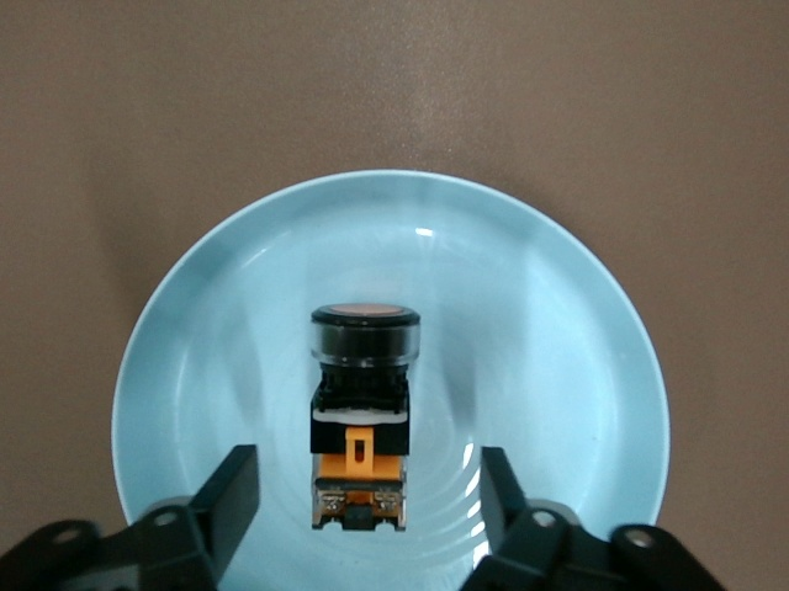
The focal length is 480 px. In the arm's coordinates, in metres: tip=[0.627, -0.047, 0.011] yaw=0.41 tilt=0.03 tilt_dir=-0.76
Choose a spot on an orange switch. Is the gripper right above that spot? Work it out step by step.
Orange switch: at (360, 411)
Going straight down, the gripper lands at: (368, 481)
Gap right in the picture ≈ 0.000 m
Gap up in the picture ≈ 0.033 m
Picture right, in the arm's axes = (cos(yaw), sin(yaw)) = (cos(0.41), sin(0.41)) = (0.917, 0.399)
Picture up, in the arm's axes = (-sin(yaw), cos(yaw)) = (-0.399, 0.917)
Move = gap right × picture right + gap up × picture up = 0.000 × (0.917, 0.399) + 0.033 × (-0.399, 0.917) = (-0.013, 0.030) m
Target = tip + move = (0.627, -0.047) + (-0.013, 0.030) = (0.614, -0.017) m
Length of the move = √((-0.013)² + 0.030²) = 0.033 m
Lined up (within 0.02 m)? 0.033 ≥ 0.02, so no
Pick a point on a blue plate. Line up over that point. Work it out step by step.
Blue plate: at (580, 358)
Going straight down, the gripper lands at: (368, 481)
Gap right in the picture ≈ 0.075 m
Gap up in the picture ≈ 0.039 m
Picture right, in the arm's axes = (cos(yaw), sin(yaw)) = (cos(0.41), sin(0.41)) = (0.917, 0.399)
Picture up, in the arm's axes = (-sin(yaw), cos(yaw)) = (-0.399, 0.917)
Move = gap right × picture right + gap up × picture up = 0.075 × (0.917, 0.399) + 0.039 × (-0.399, 0.917) = (0.053, 0.066) m
Target = tip + move = (0.627, -0.047) + (0.053, 0.066) = (0.680, 0.019) m
Length of the move = √(0.053² + 0.066²) = 0.085 m
Lined up already (within 0.02 m)? 0.085 ≥ 0.02, so no
